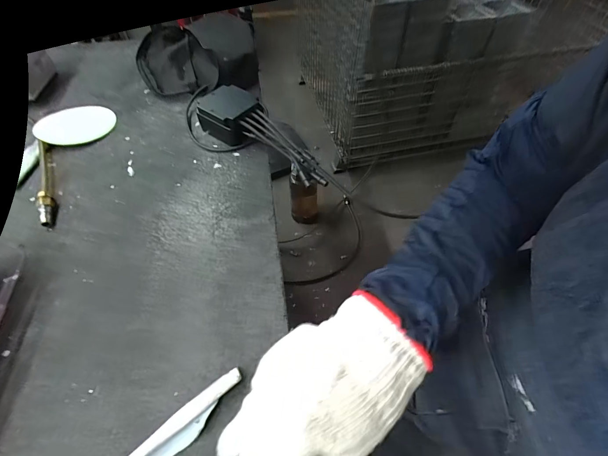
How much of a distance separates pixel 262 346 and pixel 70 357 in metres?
0.18

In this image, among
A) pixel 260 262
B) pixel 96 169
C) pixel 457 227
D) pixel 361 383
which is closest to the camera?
pixel 361 383

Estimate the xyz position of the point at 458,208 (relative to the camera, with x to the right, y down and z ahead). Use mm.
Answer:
(137, -17, 277)

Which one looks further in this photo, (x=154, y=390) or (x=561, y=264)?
(x=154, y=390)

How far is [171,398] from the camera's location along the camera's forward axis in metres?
0.28

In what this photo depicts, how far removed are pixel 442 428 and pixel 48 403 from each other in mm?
371

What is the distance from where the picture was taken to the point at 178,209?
411mm

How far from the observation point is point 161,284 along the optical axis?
1.140 ft

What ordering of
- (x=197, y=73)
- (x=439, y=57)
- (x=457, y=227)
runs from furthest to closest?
(x=439, y=57), (x=197, y=73), (x=457, y=227)

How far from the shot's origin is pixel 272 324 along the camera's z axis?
317mm

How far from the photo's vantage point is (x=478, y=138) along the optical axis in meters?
1.53

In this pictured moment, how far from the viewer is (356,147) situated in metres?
1.42

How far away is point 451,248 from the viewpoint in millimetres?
261

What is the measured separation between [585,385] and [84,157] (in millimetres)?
610

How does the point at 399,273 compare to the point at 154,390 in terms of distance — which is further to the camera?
the point at 154,390

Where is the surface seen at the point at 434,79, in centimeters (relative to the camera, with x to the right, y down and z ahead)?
(51.1, -58.2, 122.7)

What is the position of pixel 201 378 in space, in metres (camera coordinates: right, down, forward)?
(-0.095, 0.139, 0.289)

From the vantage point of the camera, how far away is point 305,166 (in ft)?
1.34

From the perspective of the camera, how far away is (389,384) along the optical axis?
19.3 centimetres

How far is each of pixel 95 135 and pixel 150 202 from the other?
0.19m

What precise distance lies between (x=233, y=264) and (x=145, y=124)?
33.2 cm

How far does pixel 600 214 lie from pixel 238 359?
0.971ft

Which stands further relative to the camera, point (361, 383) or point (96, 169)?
point (96, 169)
